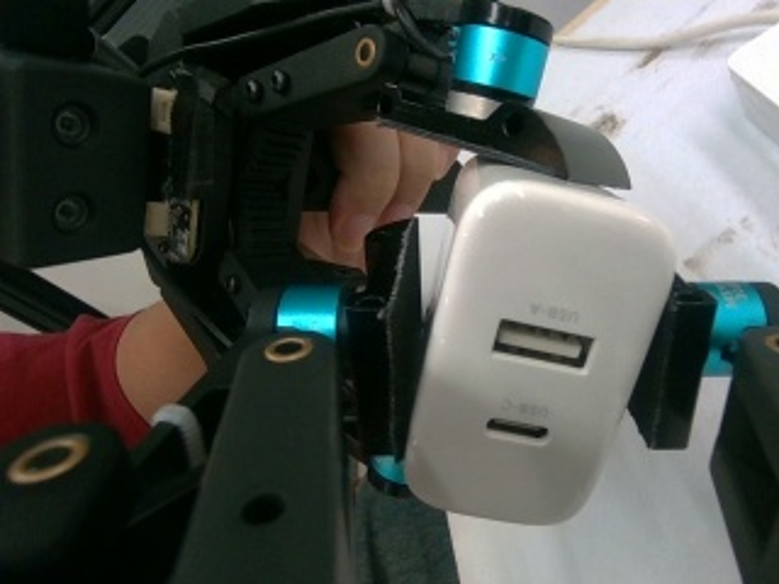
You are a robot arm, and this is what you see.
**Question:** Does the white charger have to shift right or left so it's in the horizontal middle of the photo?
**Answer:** Left.

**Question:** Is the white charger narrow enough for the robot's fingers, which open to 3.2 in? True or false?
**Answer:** True.

